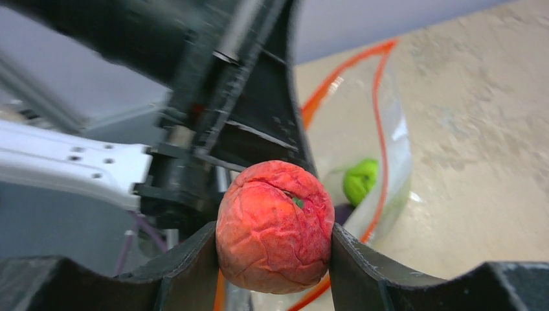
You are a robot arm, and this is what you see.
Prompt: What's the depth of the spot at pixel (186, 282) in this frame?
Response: 8.1 centimetres

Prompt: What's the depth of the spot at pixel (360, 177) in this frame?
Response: 32.8 centimetres

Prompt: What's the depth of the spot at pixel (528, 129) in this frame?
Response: 41.2 centimetres

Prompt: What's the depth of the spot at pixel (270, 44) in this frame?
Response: 14.4 centimetres

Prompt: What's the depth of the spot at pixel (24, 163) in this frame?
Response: 26.3 centimetres

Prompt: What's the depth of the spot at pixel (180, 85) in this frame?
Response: 12.3 centimetres

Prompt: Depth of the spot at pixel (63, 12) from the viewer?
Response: 11.9 centimetres

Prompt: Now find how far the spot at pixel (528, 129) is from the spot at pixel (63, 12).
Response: 54.8 centimetres

